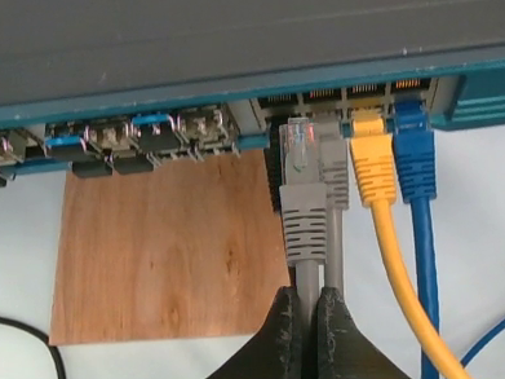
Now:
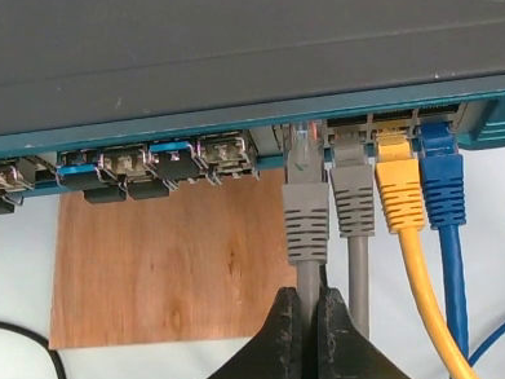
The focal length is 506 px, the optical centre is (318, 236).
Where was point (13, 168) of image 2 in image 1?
[3, 139]
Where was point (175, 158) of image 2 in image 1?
[156, 131]
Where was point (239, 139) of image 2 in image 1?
[217, 112]
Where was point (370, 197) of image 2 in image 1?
[344, 170]
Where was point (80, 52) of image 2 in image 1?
[69, 31]
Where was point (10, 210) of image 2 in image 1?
[3, 184]
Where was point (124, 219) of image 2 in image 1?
[126, 218]
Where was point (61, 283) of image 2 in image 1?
[63, 280]
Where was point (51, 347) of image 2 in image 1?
[51, 343]
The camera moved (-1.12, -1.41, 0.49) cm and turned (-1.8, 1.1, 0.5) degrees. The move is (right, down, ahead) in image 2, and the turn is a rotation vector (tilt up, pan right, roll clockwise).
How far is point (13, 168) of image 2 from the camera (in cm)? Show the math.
In image 1: (3, 139)
Lens distortion: small
With the camera's turn undone = (3, 139) rotated by (1.8, -1.1, -0.5) degrees = (-14, 124)
Parallax in y = 124 - 168 = -44 px
Pixels from centre = 124 - 236 = -112 px
Depth = (focal length * move down - pixels from centre * move ahead) / parallax = (506 * (-1.41) - (-112) * 0.49) / (-44) = (-713.46 - (-54.88)) / (-44) = -658.58 / (-44) = 15.0 cm
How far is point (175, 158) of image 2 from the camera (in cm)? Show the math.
In image 1: (156, 131)
Lens distortion: small
With the camera's turn undone = (156, 131) rotated by (1.8, -1.1, -0.5) degrees = (143, 115)
Parallax in y = 115 - 158 = -43 px
Pixels from centre = 115 - 236 = -121 px
Depth = (focal length * move down - pixels from centre * move ahead) / parallax = (506 * (-1.41) - (-121) * 0.49) / (-43) = (-713.46 - (-59.29)) / (-43) = -654.17 / (-43) = 15.2 cm
